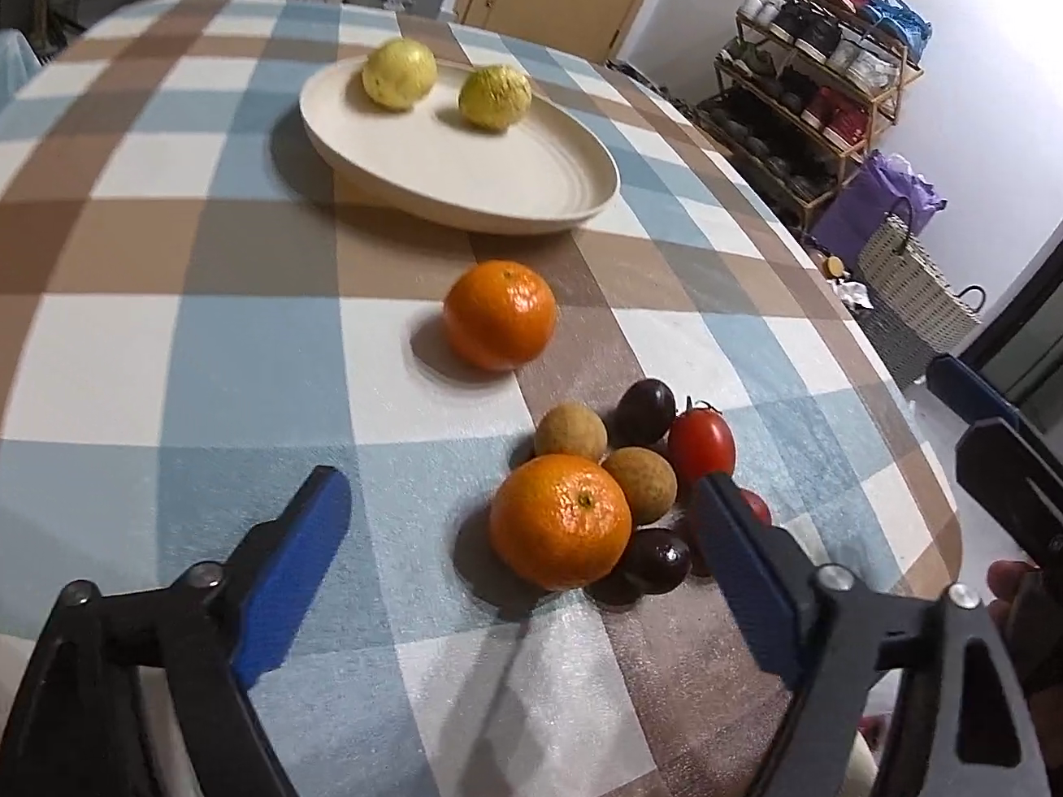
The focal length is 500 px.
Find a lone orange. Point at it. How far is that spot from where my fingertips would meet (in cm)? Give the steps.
Where the fingertips would meet: at (518, 467), depth ≈ 13.1 cm
Lone orange: at (500, 326), depth ≈ 17.3 cm
Forward = object depth - fingertip depth = 17.3 - 13.1 = 4.2 cm
Right of the fingertips ≈ -0.6 cm
Down from the fingertips ≈ -3.8 cm
Total distance = √(forward² + right² + down²) = √(4.2² + (-0.6)² + (-3.8)²) = 5.7 cm
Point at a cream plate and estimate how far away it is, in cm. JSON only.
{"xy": [500, 186], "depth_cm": 28.3}
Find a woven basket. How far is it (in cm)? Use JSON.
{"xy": [915, 292], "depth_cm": 88.6}
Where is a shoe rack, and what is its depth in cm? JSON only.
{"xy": [826, 48], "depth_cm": 124.2}
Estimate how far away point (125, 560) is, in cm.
9.8
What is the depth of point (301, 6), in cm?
42.6
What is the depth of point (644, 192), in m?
0.363
